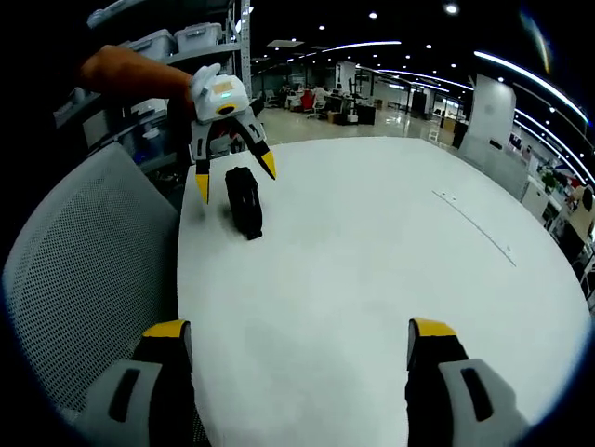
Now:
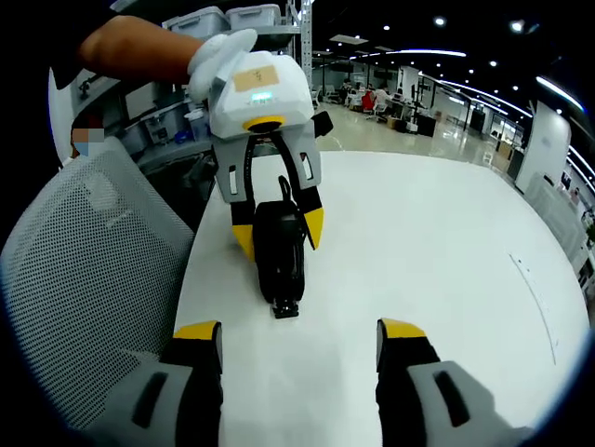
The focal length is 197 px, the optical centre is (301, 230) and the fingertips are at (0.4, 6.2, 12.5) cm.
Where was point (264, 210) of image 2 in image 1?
[231, 174]
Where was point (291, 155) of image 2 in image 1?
[244, 127]
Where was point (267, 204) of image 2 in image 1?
[232, 171]
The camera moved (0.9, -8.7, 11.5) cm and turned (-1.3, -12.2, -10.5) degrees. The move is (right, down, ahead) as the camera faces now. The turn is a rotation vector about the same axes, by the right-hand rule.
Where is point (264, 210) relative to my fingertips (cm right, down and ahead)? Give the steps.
Same point in image 1: (231, 174)
Lens distortion: too large to triangulate
Depth ≈ 17.9 cm
Right of the camera = (x − centre x) × depth / focal length = (264 − 301) × 17.9 / 197 = -3.4 cm
Down from the camera = (y − centre y) × depth / focal length = (210 − 230) × 17.9 / 197 = -1.8 cm
From the fingertips = (right, down, depth) − fingertips = (-3.4, -1.8, 17.9) − (0.4, 6.2, 12.5) = (-3.8, -8.0, 5.4) cm
Between the fingers? no
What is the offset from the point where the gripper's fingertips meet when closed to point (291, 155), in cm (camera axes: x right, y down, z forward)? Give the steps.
Same point in image 1: (244, 127)
Lens distortion: too large to triangulate
Depth ≈ 16.8 cm
Right of the camera ≈ -0.9 cm
Down from the camera ≈ -6.7 cm
From the fingertips = (right, down, depth) − fingertips = (-0.9, -6.7, 16.8) − (0.4, 6.2, 12.5) = (-1.3, -12.9, 4.3) cm
Between the fingers? no
